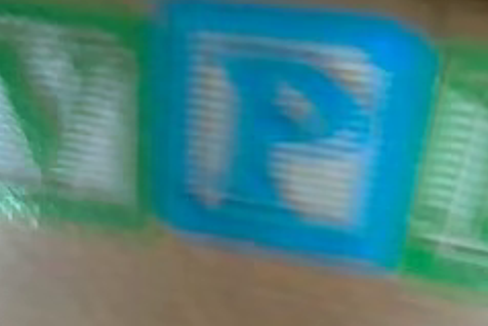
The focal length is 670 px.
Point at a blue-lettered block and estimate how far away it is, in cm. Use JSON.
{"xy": [292, 89], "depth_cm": 7.5}
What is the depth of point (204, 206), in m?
0.085
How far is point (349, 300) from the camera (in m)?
0.123
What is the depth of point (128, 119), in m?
0.082
